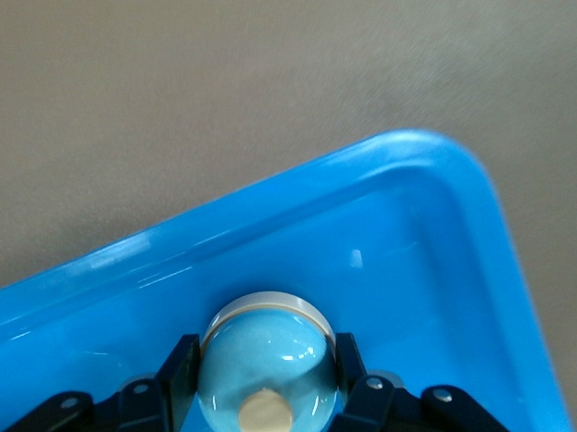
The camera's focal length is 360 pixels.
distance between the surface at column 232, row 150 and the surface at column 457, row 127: 10.3 cm.
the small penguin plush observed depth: No small penguin plush visible.
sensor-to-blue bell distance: 12.8 cm.
